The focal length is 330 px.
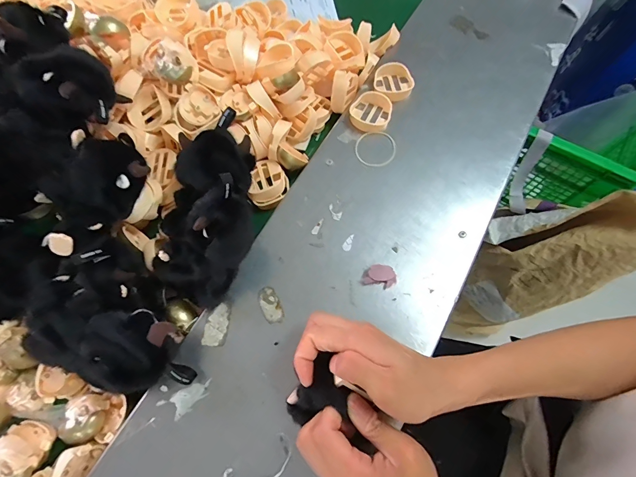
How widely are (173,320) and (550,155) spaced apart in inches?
30.68

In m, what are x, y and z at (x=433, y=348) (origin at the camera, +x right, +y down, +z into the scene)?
(0.122, 0.117, 0.353)

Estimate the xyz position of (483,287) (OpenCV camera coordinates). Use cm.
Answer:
(39.1, 11.5, 78.8)

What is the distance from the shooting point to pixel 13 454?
0.32m

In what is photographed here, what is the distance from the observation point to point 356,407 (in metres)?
0.28

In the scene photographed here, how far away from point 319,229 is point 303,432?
0.22 metres

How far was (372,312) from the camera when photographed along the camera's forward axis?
1.218ft

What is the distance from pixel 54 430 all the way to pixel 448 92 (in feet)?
2.12

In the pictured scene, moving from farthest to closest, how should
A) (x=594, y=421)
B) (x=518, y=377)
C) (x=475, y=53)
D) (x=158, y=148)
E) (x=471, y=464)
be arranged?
(x=475, y=53) > (x=158, y=148) > (x=471, y=464) > (x=594, y=421) > (x=518, y=377)

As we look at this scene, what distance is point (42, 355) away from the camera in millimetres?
311

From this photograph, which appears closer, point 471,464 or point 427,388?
point 427,388

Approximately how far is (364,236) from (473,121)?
24.9 centimetres

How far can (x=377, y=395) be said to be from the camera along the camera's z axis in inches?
10.21

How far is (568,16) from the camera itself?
21.21 inches

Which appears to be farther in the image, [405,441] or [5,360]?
[5,360]

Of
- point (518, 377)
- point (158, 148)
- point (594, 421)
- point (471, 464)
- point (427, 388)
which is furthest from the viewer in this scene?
point (158, 148)

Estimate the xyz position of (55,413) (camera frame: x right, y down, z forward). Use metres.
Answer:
(-0.288, 0.192, 0.365)

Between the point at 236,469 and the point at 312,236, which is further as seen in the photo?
the point at 312,236

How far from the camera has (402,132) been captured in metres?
0.46

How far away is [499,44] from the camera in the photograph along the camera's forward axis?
0.52 metres

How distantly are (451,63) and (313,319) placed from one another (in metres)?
0.45

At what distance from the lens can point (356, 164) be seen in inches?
17.40

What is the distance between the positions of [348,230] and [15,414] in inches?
16.33
